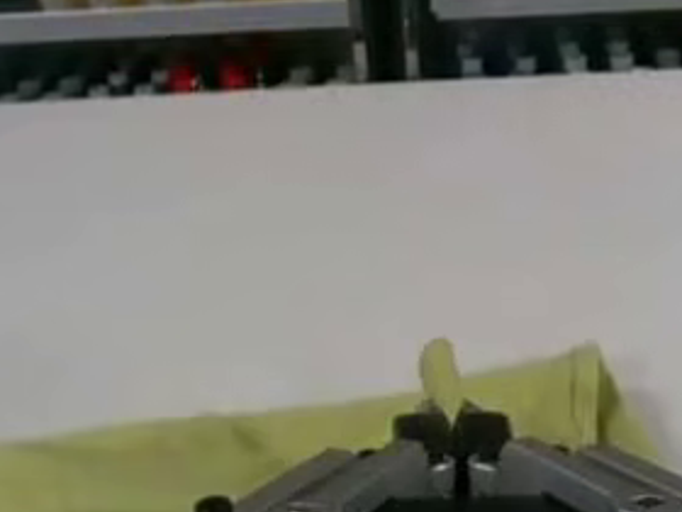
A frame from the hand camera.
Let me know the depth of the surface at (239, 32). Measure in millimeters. Maybe 1267 mm.
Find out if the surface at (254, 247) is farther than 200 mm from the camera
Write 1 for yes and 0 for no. 1
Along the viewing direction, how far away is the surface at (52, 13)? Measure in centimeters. It's roughly 112 cm from the lens.
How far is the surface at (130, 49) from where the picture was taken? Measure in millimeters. Around 1383 mm.
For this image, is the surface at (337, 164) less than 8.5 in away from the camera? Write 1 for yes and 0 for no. 0
